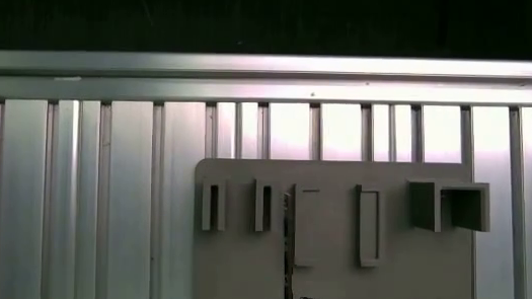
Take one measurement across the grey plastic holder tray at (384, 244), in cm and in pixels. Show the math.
True size ≈ 20.8 cm
Edge pixels: (195, 265), (473, 271)
Apparent size = √((473 − 195)² + (271 − 265)²) = 278 px
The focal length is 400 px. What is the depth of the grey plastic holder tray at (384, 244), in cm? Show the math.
Distance = focal length × true size ÷ apparent size = 400 × 20.8 ÷ 278 = 29.9 cm
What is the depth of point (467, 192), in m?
0.278
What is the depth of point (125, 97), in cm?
30.1
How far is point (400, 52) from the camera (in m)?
1.138
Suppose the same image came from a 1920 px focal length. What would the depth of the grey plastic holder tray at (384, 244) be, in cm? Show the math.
Distance = focal length × true size ÷ apparent size = 1920 × 20.8 ÷ 278 = 143.7 cm
